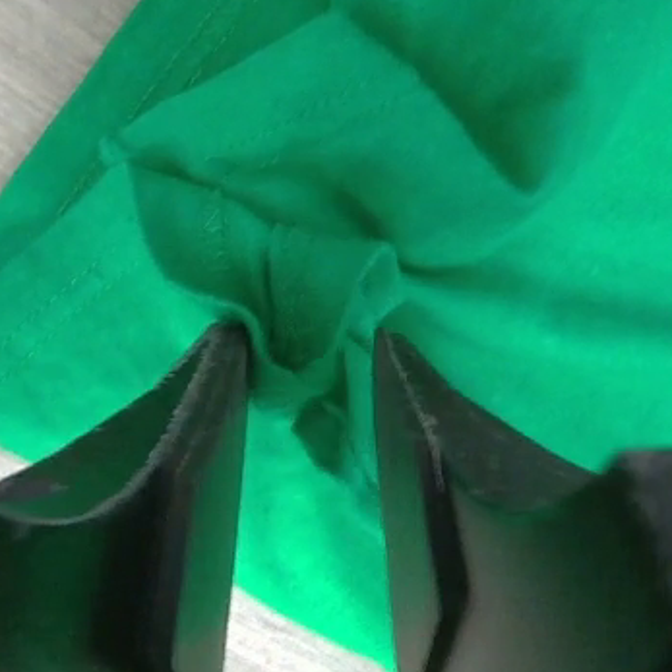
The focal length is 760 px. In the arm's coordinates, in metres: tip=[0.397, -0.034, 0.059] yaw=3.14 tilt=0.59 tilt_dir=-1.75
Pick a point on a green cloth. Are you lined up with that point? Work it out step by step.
Green cloth: pixel (397, 99)
Spot straight below the gripper: (304, 330)
Offset right in the picture ~ 0.019 m
Offset up in the picture ~ 0.047 m
Picture right, in the arm's axes = (cos(yaw), sin(yaw)) = (cos(3.14), sin(3.14)) = (-1.000, 0.002)
Picture up, in the arm's axes = (-sin(yaw), cos(yaw)) = (-0.002, -1.000)
Move = offset right * picture right + offset up * picture up = 0.019 * (-1.000, 0.002) + 0.047 * (-0.002, -1.000) = (-0.019, -0.047) m
Target = tip + move = (0.397, -0.034) + (-0.019, -0.047) = (0.378, -0.081) m
Distance to move = sqrt((-0.019)**2 + (-0.047)**2) = 0.051 m
Lined up (within 0.02 m)? 0.051 >= 0.02, so no
